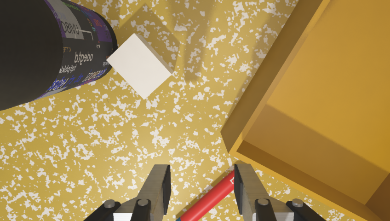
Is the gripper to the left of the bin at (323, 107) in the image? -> yes
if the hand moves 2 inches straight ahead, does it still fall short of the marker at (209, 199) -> yes
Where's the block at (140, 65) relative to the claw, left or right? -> left
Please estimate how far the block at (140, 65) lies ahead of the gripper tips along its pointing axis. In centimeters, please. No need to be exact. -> roughly 5 centimeters
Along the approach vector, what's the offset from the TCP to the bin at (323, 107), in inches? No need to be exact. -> roughly 3 inches
